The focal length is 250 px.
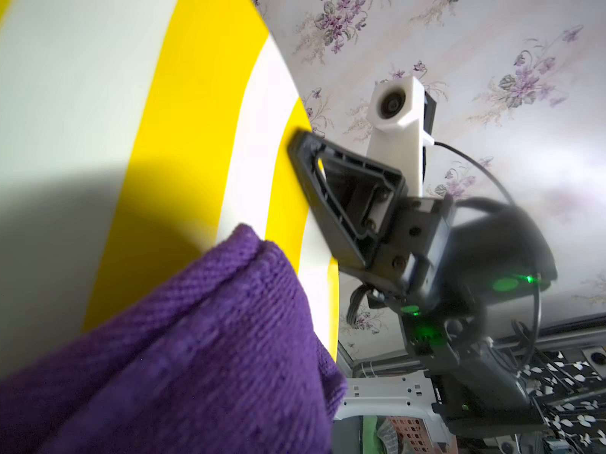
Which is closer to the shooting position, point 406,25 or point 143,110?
point 143,110

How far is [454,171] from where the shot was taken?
2.020 ft

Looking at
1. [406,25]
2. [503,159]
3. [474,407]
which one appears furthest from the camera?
[503,159]

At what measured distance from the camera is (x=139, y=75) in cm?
6.2

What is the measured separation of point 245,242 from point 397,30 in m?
0.65

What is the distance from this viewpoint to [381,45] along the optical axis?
55.7 centimetres

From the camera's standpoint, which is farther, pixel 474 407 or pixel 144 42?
pixel 474 407

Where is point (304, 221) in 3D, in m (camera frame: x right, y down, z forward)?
(0.000, -0.003, 0.136)

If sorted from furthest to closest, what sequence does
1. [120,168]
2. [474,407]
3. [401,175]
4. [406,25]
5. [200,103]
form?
[406,25]
[474,407]
[401,175]
[200,103]
[120,168]

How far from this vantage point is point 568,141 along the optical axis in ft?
1.78

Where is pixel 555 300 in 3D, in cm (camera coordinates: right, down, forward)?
(58.3, 16.1, 66.6)

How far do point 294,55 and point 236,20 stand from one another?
0.60 m

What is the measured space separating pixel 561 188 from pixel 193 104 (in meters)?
0.74

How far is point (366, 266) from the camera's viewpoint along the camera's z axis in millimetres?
156

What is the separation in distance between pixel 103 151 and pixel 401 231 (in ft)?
0.49

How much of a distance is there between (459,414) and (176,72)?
1.566ft

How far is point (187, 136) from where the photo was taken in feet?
0.24

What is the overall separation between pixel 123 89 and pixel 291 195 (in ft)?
0.26

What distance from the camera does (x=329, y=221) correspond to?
5.65 inches

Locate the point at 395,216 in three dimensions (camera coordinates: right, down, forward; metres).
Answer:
(0.056, -0.006, 0.165)

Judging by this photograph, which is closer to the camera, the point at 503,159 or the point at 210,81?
the point at 210,81

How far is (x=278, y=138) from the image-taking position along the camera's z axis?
11.6 cm

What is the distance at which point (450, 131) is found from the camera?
0.59 meters
